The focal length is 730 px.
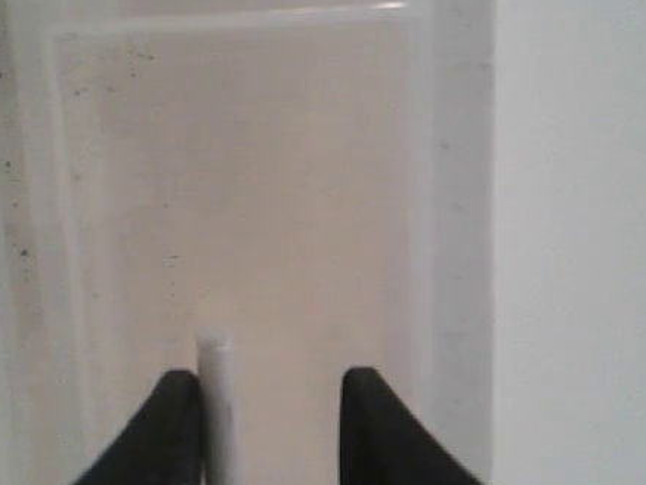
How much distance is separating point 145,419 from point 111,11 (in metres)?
0.08

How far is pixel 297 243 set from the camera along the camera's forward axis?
0.14 m

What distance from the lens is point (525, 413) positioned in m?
0.16

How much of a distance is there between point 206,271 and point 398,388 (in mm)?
46

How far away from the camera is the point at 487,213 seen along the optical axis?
0.472ft

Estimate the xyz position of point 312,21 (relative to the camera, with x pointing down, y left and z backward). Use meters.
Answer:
(-0.041, 0.002, -0.134)

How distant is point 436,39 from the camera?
134 millimetres

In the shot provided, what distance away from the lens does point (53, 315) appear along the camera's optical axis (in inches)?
5.55

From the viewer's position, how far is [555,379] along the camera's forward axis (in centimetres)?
15.5

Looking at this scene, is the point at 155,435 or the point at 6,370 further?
the point at 6,370

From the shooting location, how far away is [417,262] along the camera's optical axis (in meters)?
0.14

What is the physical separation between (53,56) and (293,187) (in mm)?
51

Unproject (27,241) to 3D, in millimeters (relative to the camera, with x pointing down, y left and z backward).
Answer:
(0, 57, -137)

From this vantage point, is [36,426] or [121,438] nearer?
[121,438]

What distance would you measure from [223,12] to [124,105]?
0.084 feet

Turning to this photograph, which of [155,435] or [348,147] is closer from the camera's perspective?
[155,435]

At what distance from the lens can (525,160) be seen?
5.62 inches

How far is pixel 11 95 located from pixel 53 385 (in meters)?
0.06

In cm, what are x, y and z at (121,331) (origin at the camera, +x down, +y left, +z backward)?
(1.8, 4.0, -14.4)

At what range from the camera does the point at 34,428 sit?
0.14 metres

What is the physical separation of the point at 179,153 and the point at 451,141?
5.2cm
